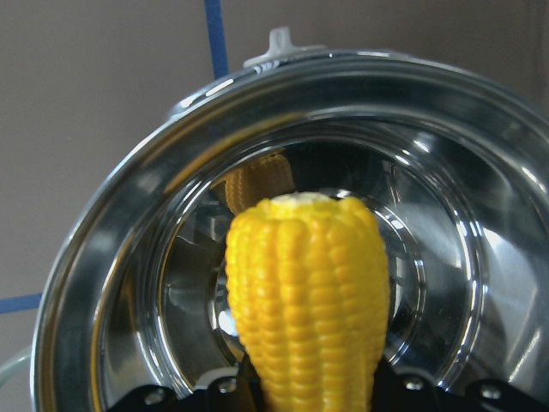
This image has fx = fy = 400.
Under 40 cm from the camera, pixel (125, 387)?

yes

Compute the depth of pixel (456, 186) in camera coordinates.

approximately 21.4 cm

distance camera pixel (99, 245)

approximately 14.5 cm

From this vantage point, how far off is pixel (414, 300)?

approximately 25.8 cm

